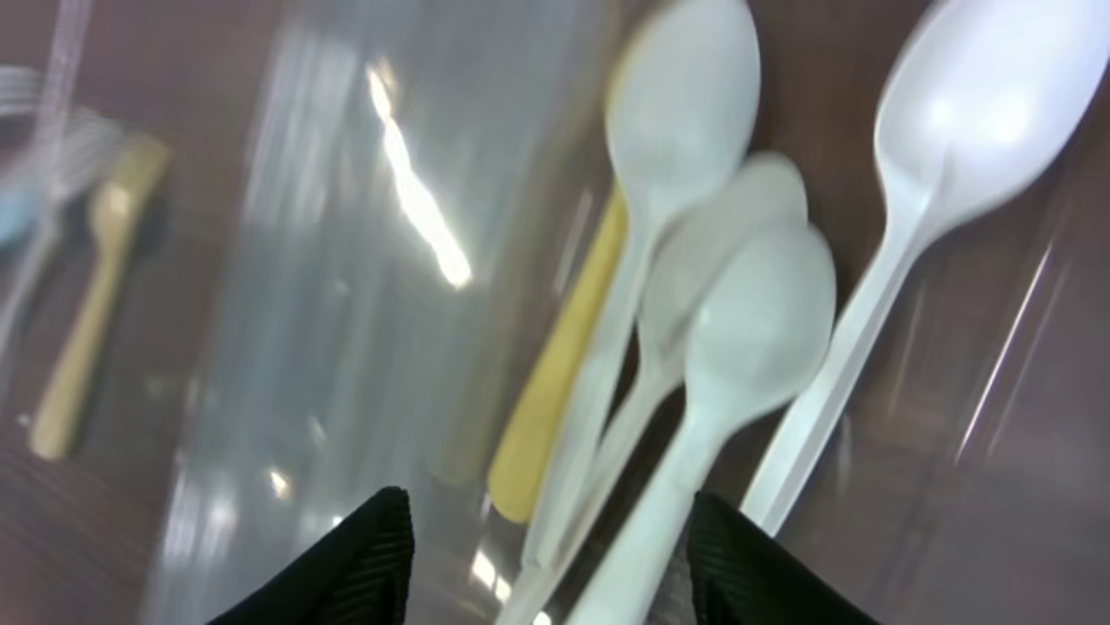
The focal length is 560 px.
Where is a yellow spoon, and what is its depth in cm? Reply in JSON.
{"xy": [125, 191], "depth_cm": 25.0}
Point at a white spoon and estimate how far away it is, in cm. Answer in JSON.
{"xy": [999, 68], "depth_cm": 12.5}
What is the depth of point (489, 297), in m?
0.19
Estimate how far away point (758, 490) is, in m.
0.15
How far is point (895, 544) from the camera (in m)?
0.14
